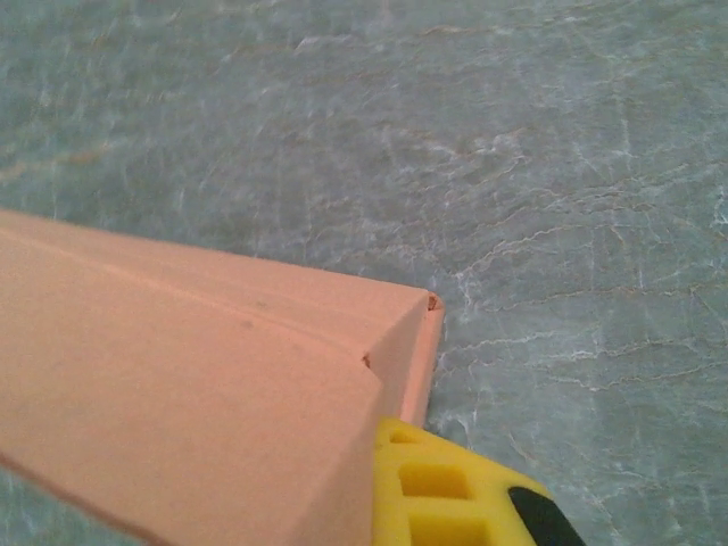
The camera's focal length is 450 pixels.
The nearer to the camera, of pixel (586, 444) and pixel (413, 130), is pixel (586, 444).
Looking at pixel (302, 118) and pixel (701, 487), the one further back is pixel (302, 118).
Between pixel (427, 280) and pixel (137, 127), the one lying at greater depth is pixel (137, 127).
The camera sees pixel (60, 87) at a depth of 29.2cm.
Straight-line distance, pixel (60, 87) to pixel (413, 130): 23.6cm.
